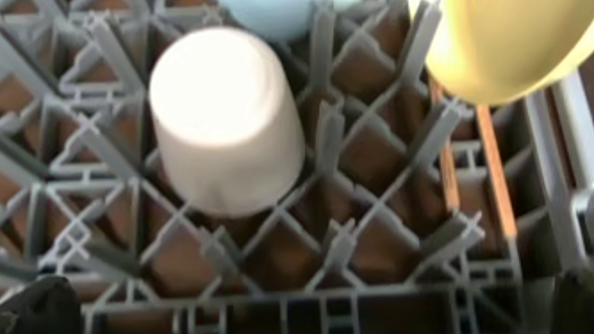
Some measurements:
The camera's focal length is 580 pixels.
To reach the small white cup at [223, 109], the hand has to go left.
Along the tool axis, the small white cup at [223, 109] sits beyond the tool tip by 0.142 meters.
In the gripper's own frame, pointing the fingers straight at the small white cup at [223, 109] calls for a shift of 0.034 meters left and 0.037 meters down.
